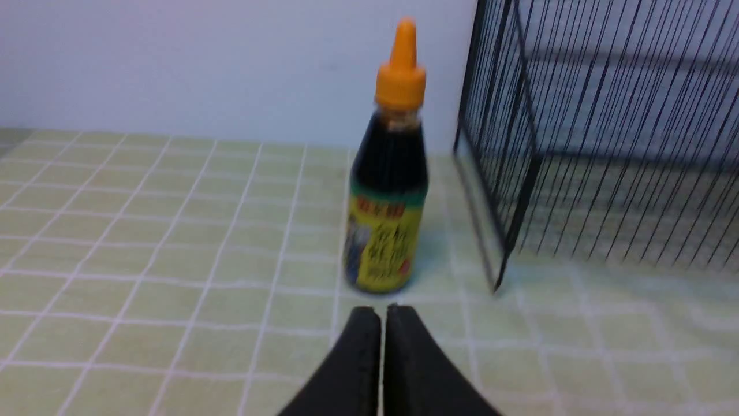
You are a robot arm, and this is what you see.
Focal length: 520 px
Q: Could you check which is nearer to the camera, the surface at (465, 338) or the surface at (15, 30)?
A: The surface at (465, 338).
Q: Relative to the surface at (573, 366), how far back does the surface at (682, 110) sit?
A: 22.2 centimeters.
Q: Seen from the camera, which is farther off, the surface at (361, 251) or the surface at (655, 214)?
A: The surface at (655, 214).
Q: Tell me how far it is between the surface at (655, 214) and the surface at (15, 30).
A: 65.7 centimeters.
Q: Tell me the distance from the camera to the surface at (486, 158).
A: 49.3 centimeters.
